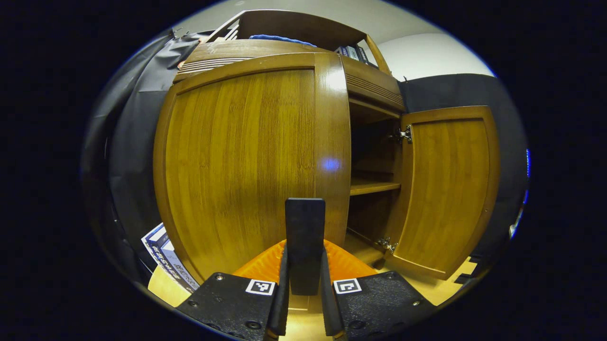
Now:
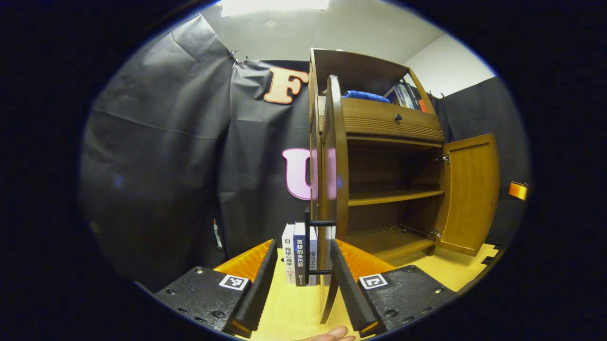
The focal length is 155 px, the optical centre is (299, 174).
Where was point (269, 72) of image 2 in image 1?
[197, 41]
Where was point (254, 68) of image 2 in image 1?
[186, 40]
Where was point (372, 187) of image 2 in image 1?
hidden
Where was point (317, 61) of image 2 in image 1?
[243, 22]
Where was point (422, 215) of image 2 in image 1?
[365, 216]
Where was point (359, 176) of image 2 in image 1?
hidden
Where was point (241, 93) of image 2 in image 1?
[156, 64]
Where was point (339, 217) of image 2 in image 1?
moved
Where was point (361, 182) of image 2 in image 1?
hidden
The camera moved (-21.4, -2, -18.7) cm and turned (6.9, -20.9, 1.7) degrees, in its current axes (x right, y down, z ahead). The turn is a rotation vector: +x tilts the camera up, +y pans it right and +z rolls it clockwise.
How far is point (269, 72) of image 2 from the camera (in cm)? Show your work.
In image 1: (197, 41)
Lens distortion: too large to triangulate
Depth ≈ 72.9 cm
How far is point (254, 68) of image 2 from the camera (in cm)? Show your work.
In image 1: (186, 40)
Lens distortion: too large to triangulate
Depth ≈ 71.4 cm
